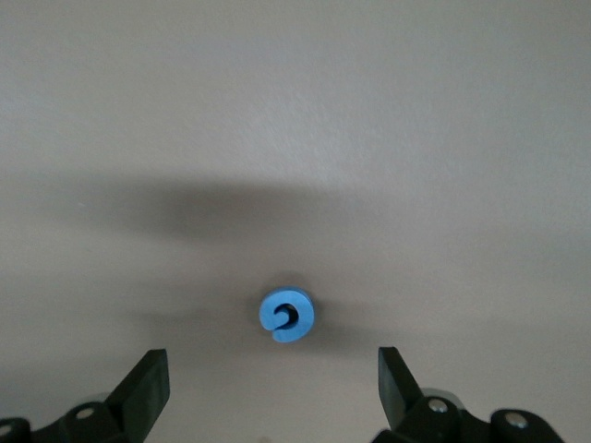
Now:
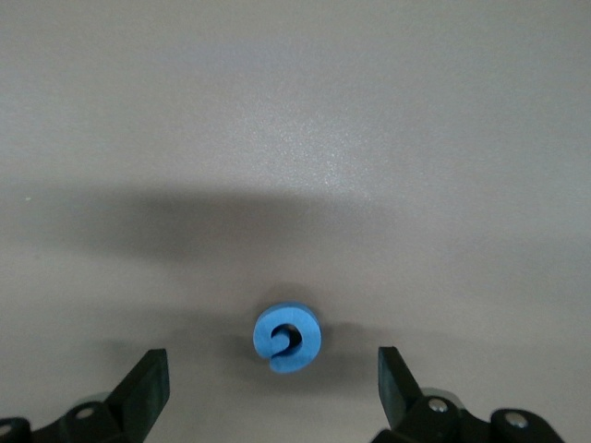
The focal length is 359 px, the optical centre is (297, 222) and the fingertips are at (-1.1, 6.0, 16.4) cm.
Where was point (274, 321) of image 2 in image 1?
[276, 301]
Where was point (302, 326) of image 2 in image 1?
[298, 306]
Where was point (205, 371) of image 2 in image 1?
[221, 338]
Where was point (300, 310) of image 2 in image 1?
[298, 293]
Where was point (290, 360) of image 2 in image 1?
[289, 332]
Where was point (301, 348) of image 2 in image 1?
[298, 323]
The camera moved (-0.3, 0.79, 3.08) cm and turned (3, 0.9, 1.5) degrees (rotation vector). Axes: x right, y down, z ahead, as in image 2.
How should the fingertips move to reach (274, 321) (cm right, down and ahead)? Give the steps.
Match in image 1: (276, 301)
Lens distortion: small
Without the rotation = (276, 301) rotated by (-3, -0.9, -1.5) degrees = (272, 322)
Shift in x = 272 - 274 = -2 px, too small to triangulate
Depth by eye ≈ 16.5 cm
Right of the camera = (x - centre x) * depth / focal length = (274 - 297) * 16.5 / 359 = -1.1 cm
Down from the camera = (y - centre y) * depth / focal length = (321 - 222) * 16.5 / 359 = 4.6 cm
Offset = (right, down, depth) - fingertips = (-1.1, 4.6, 16.5) - (-1.1, 6.0, 16.4) = (0.0, -1.4, 0.1) cm
If I closed now, would that point be between the fingertips? maybe
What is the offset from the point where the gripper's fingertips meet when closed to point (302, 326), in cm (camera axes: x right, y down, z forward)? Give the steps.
Match in image 1: (298, 306)
Lens distortion: small
Without the rotation = (298, 306) rotated by (-3, -0.9, -1.5) degrees = (295, 326)
Shift in x = 295 - 302 = -7 px, too small to triangulate
Depth by eye ≈ 16.4 cm
Right of the camera = (x - centre x) * depth / focal length = (302 - 297) * 16.4 / 359 = 0.2 cm
Down from the camera = (y - centre y) * depth / focal length = (326 - 222) * 16.4 / 359 = 4.8 cm
Offset = (right, down, depth) - fingertips = (0.2, 4.8, 16.4) - (-1.1, 6.0, 16.4) = (1.3, -1.2, 0.0) cm
If I closed now, would that point be between the fingertips? maybe
